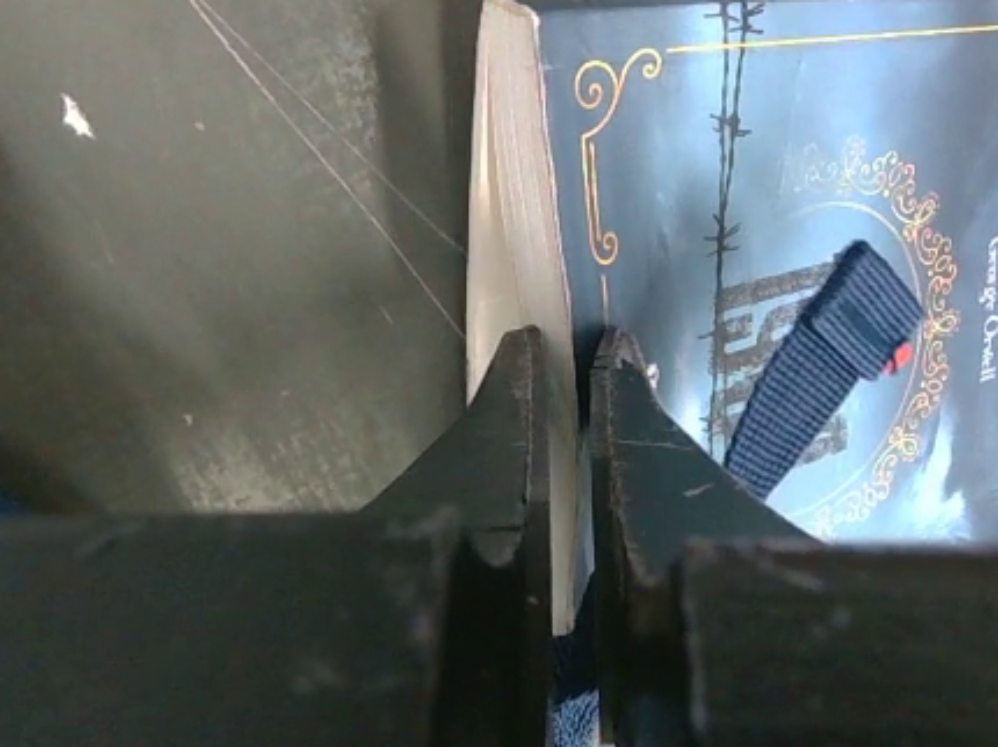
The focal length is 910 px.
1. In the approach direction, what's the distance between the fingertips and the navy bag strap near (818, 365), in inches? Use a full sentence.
Along the gripper's pointing direction, the navy bag strap near (818, 365) lies ahead of the fingertips by 0.6 in.
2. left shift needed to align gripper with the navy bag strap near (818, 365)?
No.
